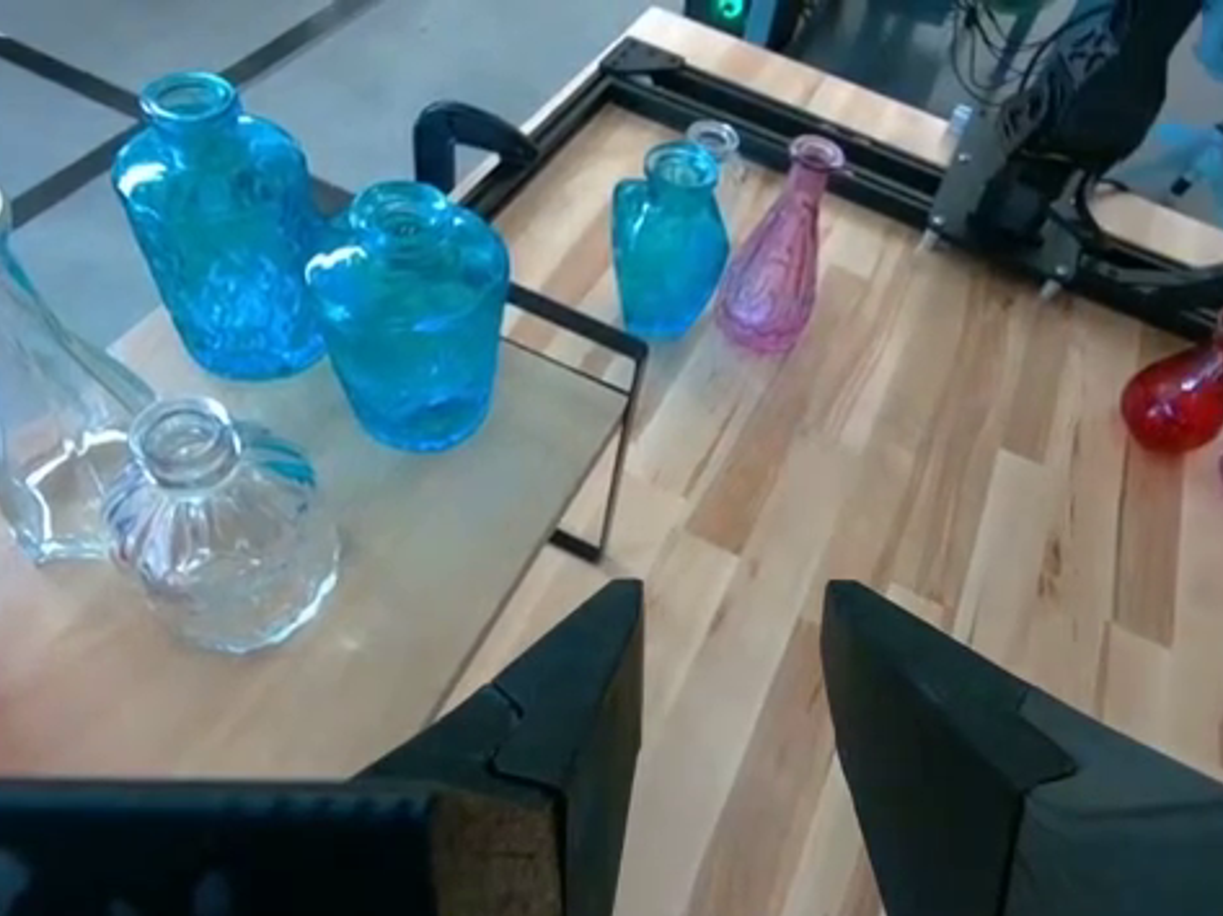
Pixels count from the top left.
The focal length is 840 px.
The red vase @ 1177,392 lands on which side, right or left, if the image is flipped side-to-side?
left
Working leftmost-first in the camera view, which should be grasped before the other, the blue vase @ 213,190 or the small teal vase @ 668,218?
the blue vase
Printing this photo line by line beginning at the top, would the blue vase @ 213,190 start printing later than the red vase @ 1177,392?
no
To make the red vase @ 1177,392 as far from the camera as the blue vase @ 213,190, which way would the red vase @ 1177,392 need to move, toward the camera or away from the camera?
toward the camera
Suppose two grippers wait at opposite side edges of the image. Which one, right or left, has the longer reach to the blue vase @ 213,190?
right
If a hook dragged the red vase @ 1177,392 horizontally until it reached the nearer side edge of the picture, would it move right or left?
right
